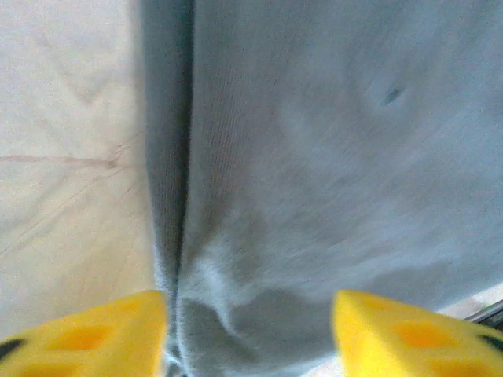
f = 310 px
Query: Quick one: gripper-relative move to the plain slate-grey t-shirt seen at (325,133), all three components?
Result: Right 2.8cm, up 4.2cm, forward 4.0cm
